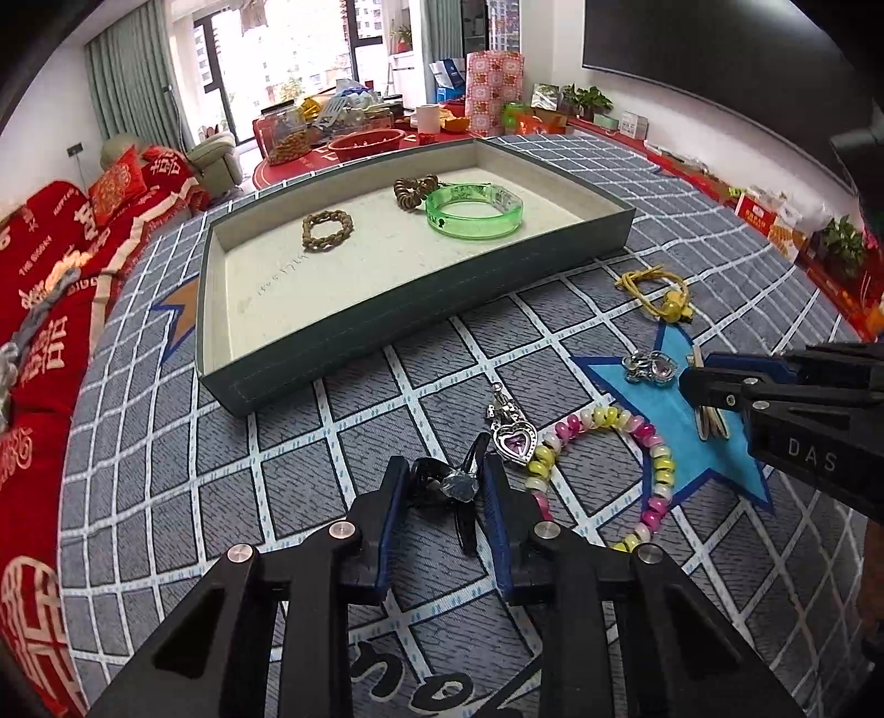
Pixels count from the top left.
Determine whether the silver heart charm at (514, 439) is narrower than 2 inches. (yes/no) Yes
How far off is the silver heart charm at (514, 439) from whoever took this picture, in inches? The camera is 5.3 inches from the silver heart charm at (514, 439).
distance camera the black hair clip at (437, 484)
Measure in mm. Depth: 115 millimeters.
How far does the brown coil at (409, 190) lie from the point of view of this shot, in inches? It's about 10.5 inches away.
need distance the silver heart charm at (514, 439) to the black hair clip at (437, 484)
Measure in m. Just about 0.039 meters.
